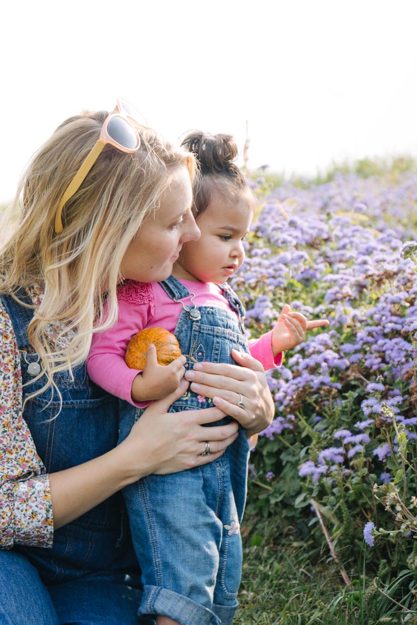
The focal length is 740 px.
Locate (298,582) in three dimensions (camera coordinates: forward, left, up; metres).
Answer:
(2.65, -0.32, -0.96)

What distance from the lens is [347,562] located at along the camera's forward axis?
2601mm

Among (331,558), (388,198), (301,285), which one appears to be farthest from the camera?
(388,198)

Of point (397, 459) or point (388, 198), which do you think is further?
point (388, 198)

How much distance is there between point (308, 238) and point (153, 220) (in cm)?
187

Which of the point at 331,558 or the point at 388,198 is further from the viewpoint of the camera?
the point at 388,198

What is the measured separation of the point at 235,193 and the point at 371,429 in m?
0.97

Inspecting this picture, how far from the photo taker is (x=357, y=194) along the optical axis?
6.65 m

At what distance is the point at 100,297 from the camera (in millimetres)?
2087

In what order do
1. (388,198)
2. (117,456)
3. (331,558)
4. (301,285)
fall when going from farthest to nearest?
1. (388,198)
2. (301,285)
3. (331,558)
4. (117,456)

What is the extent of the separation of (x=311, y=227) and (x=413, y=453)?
74.1 inches

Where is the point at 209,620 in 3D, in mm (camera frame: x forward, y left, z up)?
(2084, -4, -868)

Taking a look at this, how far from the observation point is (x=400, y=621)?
221 centimetres

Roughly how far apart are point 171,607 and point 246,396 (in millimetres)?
638

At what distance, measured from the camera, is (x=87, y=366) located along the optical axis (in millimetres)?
2137

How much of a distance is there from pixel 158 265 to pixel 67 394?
0.45m

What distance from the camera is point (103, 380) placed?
2106 millimetres

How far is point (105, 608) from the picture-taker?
2.13 metres

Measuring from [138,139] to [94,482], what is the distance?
37.9 inches

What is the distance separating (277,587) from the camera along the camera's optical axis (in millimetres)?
2675

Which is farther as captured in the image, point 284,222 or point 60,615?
point 284,222

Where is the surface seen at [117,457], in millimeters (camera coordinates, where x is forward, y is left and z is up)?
(2031, 250, -398)

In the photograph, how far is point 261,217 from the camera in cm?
429
